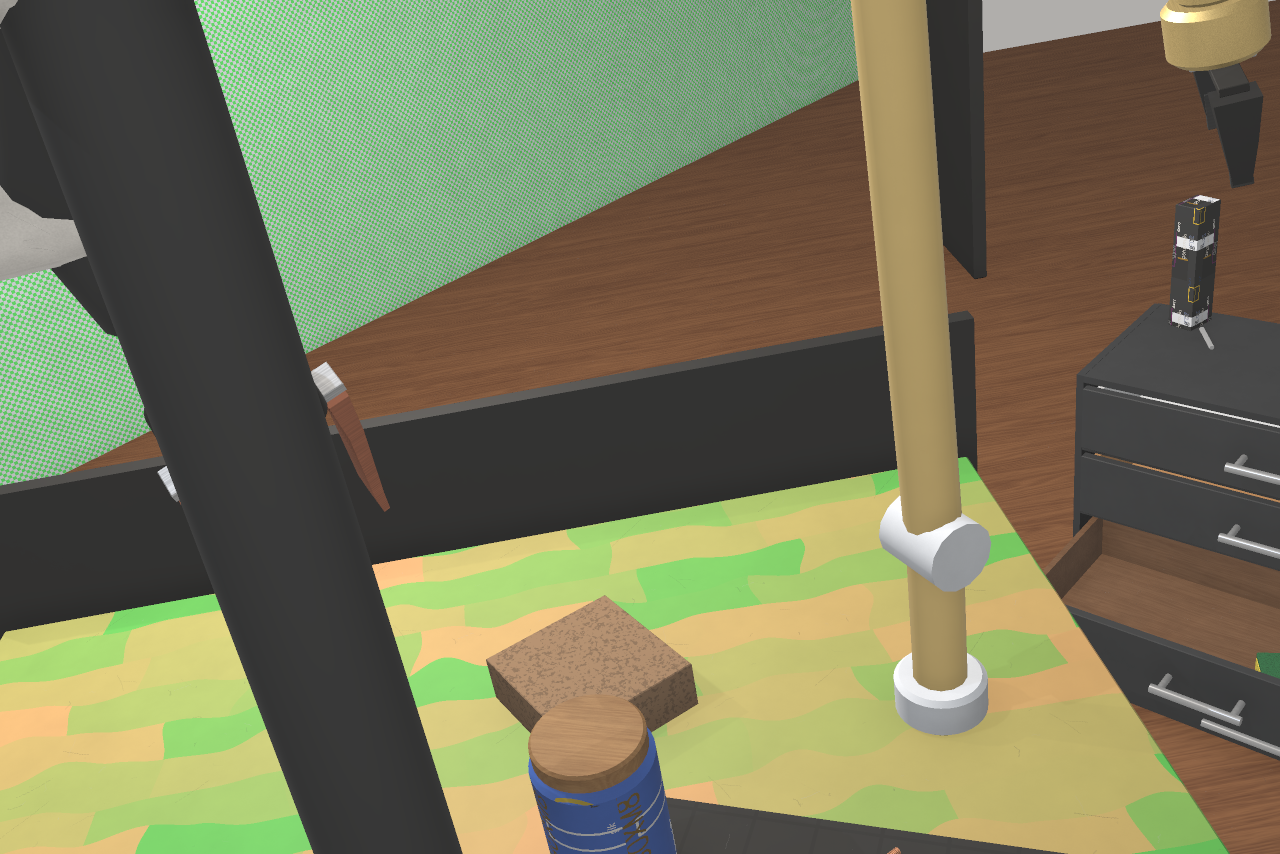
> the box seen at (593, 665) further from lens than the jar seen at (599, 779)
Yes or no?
yes
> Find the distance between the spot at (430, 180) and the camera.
355.0 centimeters
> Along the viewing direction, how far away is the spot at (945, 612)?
90.0 centimeters
